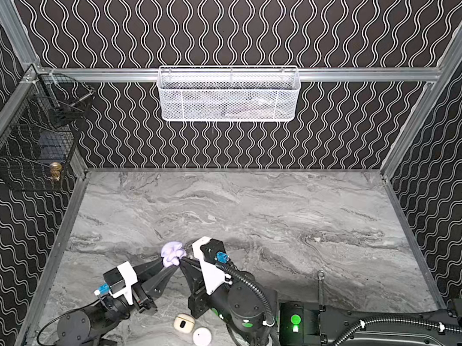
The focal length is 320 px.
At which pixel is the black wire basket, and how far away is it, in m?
(36, 149), 0.977 m
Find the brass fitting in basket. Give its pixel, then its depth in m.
(55, 167), 0.833 m
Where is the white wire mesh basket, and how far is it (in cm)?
(234, 93), 103.9 cm
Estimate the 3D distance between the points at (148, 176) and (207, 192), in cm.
24.2
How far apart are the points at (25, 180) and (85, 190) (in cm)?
27.3
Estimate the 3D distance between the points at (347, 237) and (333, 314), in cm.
61.0
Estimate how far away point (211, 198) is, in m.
1.15
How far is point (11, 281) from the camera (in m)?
0.87
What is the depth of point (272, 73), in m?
0.92
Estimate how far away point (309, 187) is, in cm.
117.7
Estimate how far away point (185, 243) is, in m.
1.02
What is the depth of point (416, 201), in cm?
108.5
